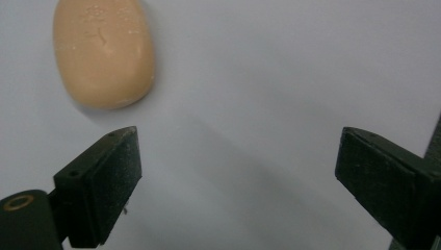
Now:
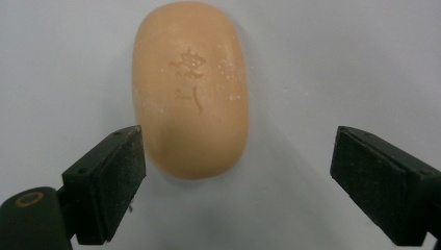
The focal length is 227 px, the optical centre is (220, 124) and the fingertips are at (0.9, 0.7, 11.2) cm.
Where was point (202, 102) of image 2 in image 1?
[105, 36]
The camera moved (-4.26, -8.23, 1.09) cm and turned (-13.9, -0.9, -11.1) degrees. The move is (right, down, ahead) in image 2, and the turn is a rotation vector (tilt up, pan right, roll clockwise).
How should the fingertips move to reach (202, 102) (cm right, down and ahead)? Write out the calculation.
Match in image 1: (105, 36)
Lens distortion: small
Without the rotation = (105, 36) rotated by (13.9, 0.9, 11.1) degrees = (120, -59)
Parallax in y = -59 - 102 = -161 px
Pixels from centre = -59 - 124 = -183 px
Depth = (focal length * move down - pixels from centre * move ahead) / parallax = (227 * (-8.23) - (-183) * 1.09) / (-161) = (-1868.21 - (-199.47)) / (-161) = -1668.74 / (-161) = 10.4 cm
Right of the camera = (x - centre x) * depth / focal length = (202 - 220) * 10.4 / 227 = -0.8 cm
Down from the camera = (y - centre y) * depth / focal length = (102 - 124) * 10.4 / 227 = -1.0 cm
Offset = (right, down, depth) - fingertips = (-0.8, -1.0, 10.4) - (0.9, 0.7, 11.2) = (-1.7, -1.7, -0.8) cm
Between the fingers? no
